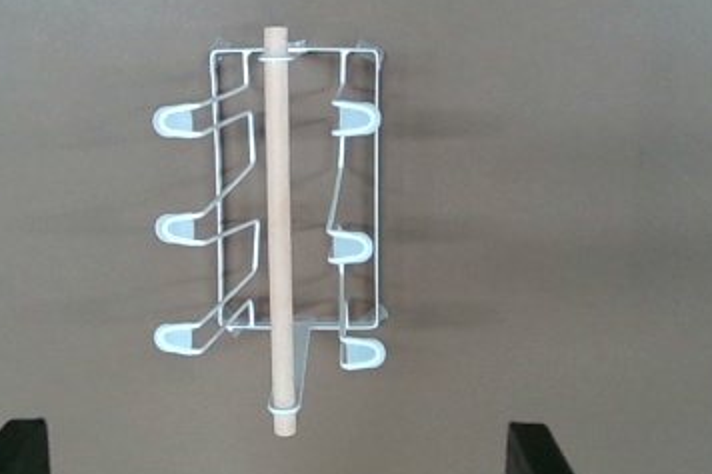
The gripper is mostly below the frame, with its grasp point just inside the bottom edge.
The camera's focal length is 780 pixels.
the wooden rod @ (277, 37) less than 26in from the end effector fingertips yes
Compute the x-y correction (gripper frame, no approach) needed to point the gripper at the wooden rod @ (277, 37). 0.7in left and 4.6in up
